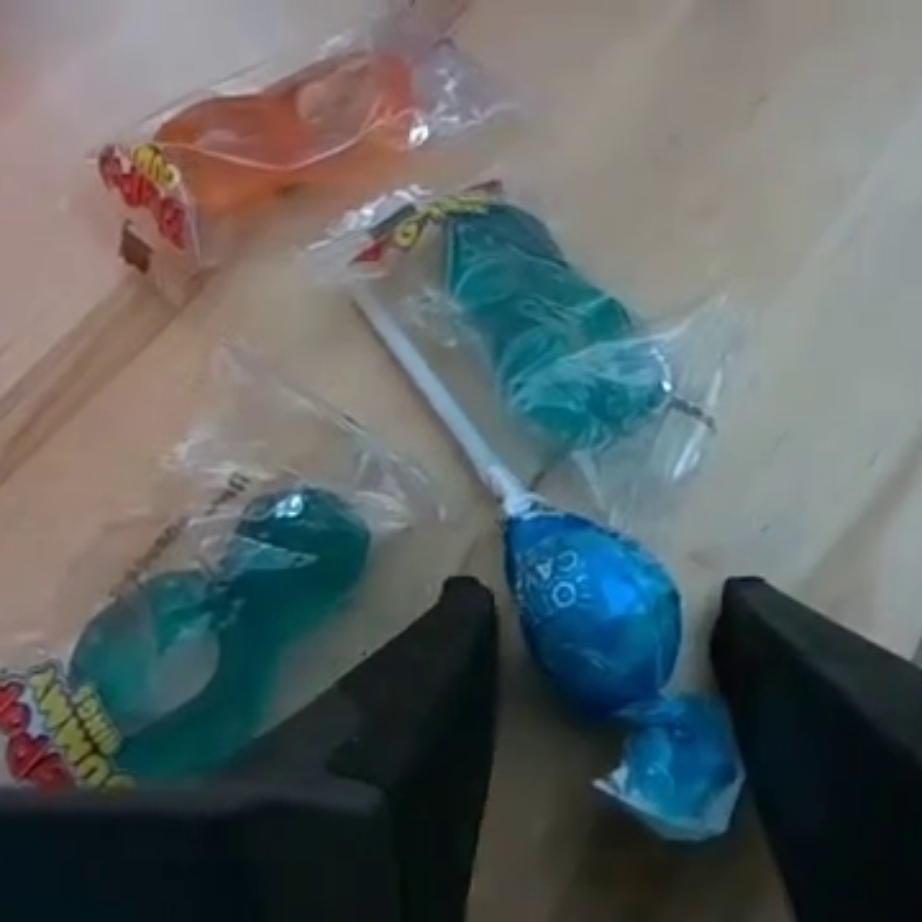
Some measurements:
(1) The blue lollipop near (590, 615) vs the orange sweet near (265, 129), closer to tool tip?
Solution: blue lollipop
